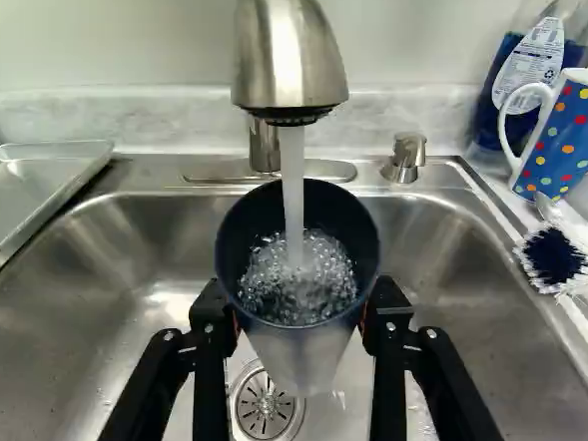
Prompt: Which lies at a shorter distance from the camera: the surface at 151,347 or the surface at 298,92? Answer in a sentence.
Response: In this photo, of the surface at 151,347 and the surface at 298,92, the one closer to the camera is the surface at 298,92.

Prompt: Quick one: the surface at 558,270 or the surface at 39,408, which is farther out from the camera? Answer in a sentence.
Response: Given the surface at 39,408 and the surface at 558,270, the farther one from the lens is the surface at 39,408.

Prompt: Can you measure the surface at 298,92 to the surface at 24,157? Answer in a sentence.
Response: The surface at 24,157 lies at a distance from the surface at 298,92 of about 0.560 metres.

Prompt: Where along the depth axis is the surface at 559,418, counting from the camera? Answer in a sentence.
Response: The surface at 559,418 lies at roughly 0.175 metres from the camera.

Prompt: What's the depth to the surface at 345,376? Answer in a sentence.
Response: The camera is separated from the surface at 345,376 by 0.353 metres.

